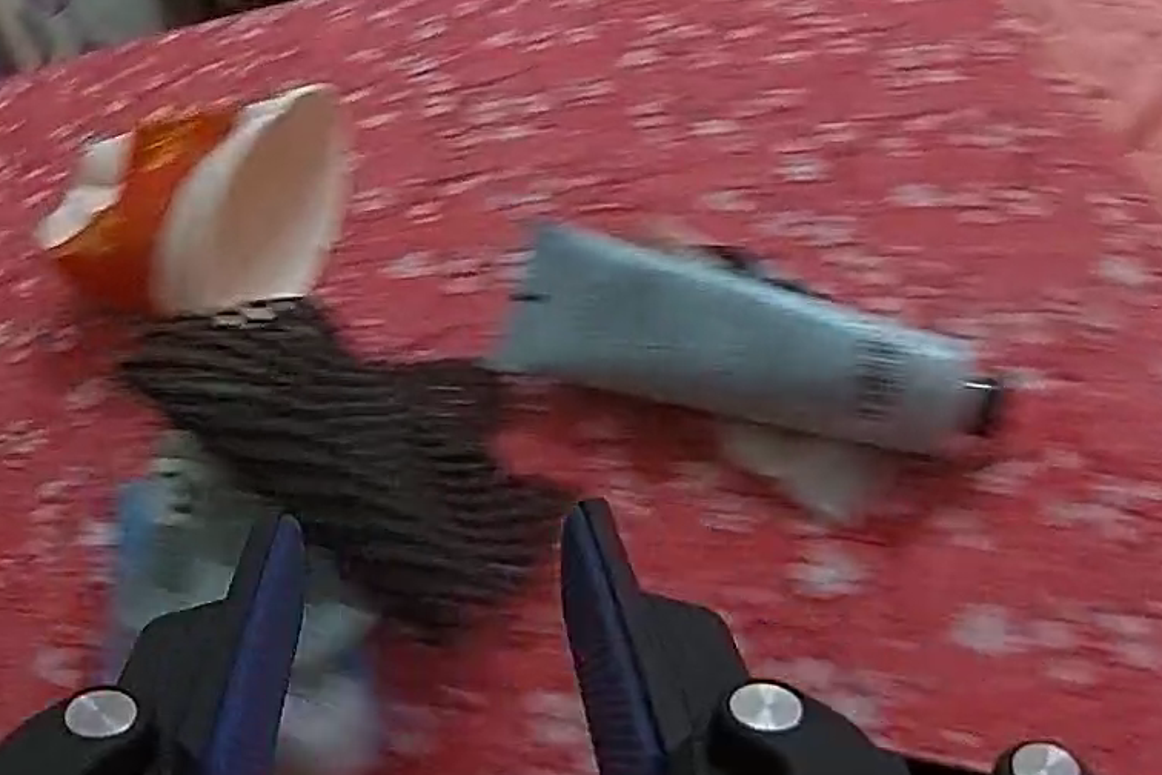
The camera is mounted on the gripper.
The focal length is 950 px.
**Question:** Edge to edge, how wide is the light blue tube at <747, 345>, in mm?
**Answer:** 33 millimetres

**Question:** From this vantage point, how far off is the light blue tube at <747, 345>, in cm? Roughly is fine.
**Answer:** 19 centimetres

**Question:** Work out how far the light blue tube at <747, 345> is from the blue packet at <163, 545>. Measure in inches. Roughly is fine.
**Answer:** 5 inches

